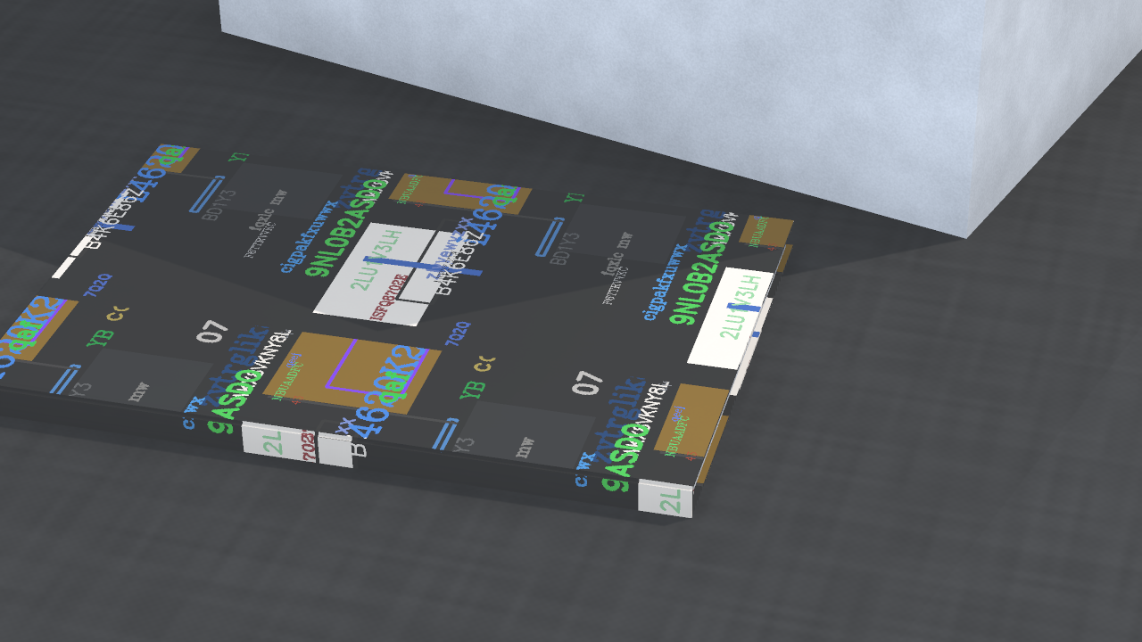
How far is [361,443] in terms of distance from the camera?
0.726 metres

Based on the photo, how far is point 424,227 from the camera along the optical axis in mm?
823

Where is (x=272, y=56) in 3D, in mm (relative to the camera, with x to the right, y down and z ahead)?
(-109, -96, 948)

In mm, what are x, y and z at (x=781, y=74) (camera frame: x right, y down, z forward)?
(68, -80, 841)

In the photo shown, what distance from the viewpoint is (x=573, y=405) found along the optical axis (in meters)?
0.739

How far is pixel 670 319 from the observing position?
0.776m

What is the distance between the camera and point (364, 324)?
2.546 ft

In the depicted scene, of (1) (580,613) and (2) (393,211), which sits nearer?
(1) (580,613)

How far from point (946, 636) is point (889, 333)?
14.3cm

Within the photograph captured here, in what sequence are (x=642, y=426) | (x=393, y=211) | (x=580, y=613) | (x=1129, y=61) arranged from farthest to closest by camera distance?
(x=1129, y=61) → (x=393, y=211) → (x=642, y=426) → (x=580, y=613)

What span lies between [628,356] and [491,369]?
4.0 cm

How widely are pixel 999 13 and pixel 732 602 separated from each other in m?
0.227

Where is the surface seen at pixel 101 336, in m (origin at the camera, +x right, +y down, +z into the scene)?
(-0.139, 0.005, 0.772)

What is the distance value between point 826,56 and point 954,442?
15.1cm

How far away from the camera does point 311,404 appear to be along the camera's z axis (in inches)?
29.16

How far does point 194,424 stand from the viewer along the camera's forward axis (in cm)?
73.8

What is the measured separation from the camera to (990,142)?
0.827m

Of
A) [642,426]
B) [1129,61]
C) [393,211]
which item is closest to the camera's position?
[642,426]

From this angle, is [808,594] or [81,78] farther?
[81,78]

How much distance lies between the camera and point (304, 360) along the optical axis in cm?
76.0

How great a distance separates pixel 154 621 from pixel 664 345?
0.177 m

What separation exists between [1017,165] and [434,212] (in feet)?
0.635
